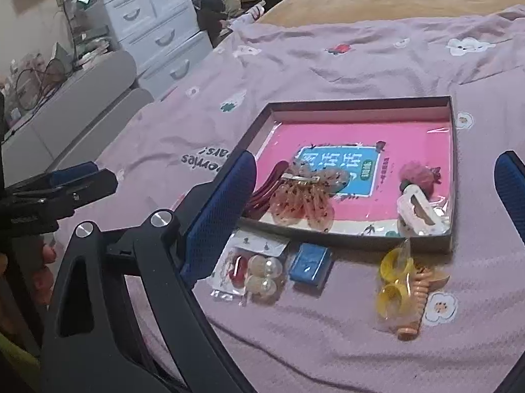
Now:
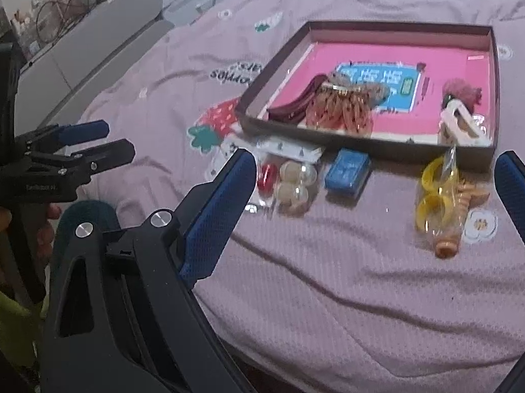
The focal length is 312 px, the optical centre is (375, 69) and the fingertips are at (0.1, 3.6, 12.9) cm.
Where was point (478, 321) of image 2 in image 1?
out of view
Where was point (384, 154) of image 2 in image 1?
[344, 244]
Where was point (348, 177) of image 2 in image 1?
[310, 271]
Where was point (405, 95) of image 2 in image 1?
[364, 179]
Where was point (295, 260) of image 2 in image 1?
[270, 344]
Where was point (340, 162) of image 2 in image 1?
[302, 256]
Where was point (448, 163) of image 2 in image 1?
[404, 255]
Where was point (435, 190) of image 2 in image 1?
[393, 281]
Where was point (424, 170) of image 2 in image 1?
[383, 260]
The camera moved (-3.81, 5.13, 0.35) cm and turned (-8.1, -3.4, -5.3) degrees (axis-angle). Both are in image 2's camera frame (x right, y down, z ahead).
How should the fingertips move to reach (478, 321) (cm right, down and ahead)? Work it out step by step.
Match in image 1: out of view, so can't triangulate
Estimated depth ≈ 16.3 cm
Right of the camera ≈ 7.5 cm
Down from the camera ≈ 18.5 cm
Offset = (right, down, depth) - fingertips = (7.5, 18.5, 16.3) - (0.1, 3.6, 12.9) = (7.4, 14.9, 3.4) cm
Would the fingertips close on that exact spot? no
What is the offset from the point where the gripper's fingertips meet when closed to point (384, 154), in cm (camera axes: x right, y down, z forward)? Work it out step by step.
Match in image 1: (344, 244)
Lens distortion: too large to triangulate
Estimated depth ≈ 30.6 cm
Right of the camera ≈ 0.9 cm
Down from the camera ≈ 8.5 cm
Offset = (right, down, depth) - fingertips = (0.9, 8.5, 30.6) - (0.1, 3.6, 12.9) = (0.8, 4.9, 17.7) cm
Would the fingertips close on that exact spot? no
